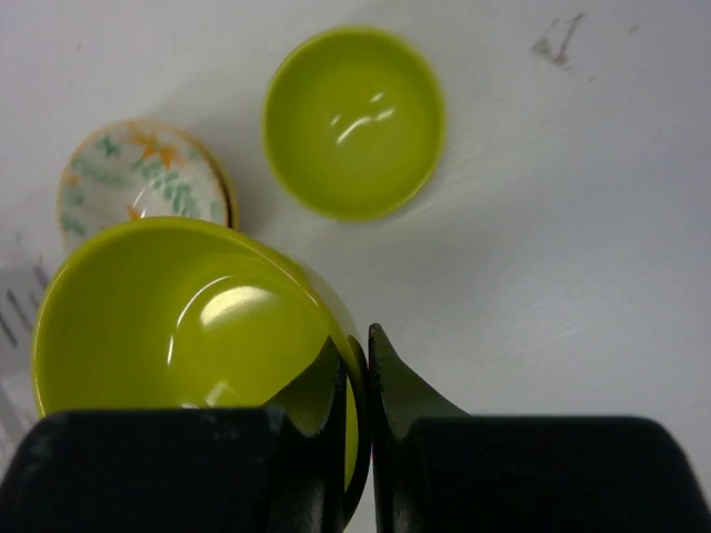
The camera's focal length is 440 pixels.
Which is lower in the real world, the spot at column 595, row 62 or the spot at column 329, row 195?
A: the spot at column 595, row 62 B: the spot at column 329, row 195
A

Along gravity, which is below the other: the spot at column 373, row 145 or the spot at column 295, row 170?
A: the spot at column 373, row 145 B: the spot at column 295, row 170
A

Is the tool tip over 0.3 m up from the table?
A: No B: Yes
A

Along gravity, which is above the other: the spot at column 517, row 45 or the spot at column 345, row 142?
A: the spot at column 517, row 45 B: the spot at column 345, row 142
B

